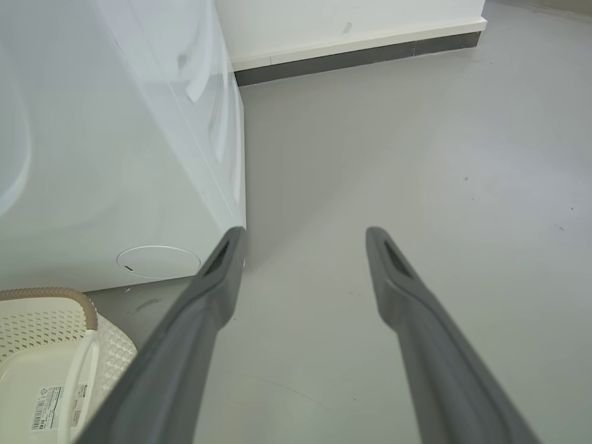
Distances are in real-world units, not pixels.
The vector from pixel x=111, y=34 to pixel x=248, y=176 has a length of 46 centimeters.
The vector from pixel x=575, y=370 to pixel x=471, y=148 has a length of 44 centimeters.
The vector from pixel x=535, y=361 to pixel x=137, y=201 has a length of 55 centimeters.
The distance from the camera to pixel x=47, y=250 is 39 centimeters.
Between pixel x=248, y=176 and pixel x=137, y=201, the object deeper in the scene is pixel x=248, y=176.
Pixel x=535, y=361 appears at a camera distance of 40 centimeters.
